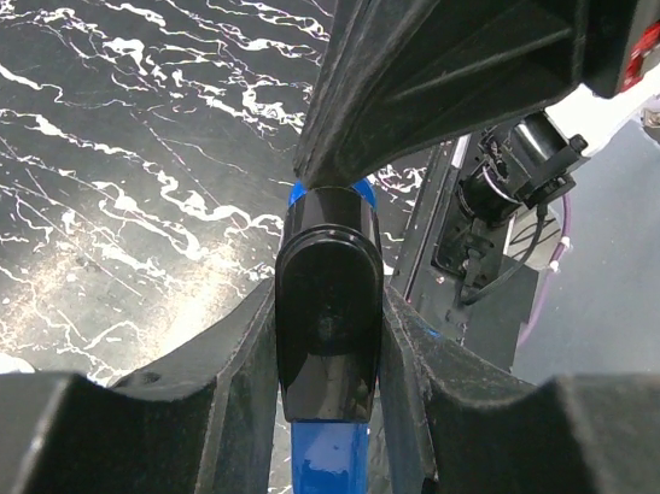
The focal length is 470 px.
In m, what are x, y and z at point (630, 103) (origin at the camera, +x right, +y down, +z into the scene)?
(0.230, -0.110, 0.352)

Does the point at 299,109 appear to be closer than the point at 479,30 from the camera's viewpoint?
No

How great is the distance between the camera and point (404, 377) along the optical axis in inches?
3.38

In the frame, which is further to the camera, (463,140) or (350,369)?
(463,140)

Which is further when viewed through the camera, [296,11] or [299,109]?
[296,11]

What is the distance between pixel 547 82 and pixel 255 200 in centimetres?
35.9

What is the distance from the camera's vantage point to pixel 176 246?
426 mm

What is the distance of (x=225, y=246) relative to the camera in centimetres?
43.6

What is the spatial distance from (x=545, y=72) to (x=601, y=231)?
0.50 m

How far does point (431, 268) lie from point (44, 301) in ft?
1.14

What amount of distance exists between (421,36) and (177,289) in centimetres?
34.9

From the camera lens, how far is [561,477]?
0.04 metres

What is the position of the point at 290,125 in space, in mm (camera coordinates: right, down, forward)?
(-43, -130, 506)

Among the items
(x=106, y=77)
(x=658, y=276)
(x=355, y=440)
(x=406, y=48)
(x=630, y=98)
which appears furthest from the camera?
(x=658, y=276)

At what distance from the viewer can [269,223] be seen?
17.93 inches

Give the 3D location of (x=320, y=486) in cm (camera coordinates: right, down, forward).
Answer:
(-0.3, 7.9, 15.7)

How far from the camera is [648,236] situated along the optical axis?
565mm

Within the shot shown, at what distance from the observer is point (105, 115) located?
18.13 inches

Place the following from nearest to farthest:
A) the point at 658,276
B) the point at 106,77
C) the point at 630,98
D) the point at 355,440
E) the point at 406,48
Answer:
the point at 406,48, the point at 355,440, the point at 630,98, the point at 106,77, the point at 658,276

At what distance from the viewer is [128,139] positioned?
0.46 meters

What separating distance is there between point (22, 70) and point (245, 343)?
1.647 feet

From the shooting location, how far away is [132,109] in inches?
18.49

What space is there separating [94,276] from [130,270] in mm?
29
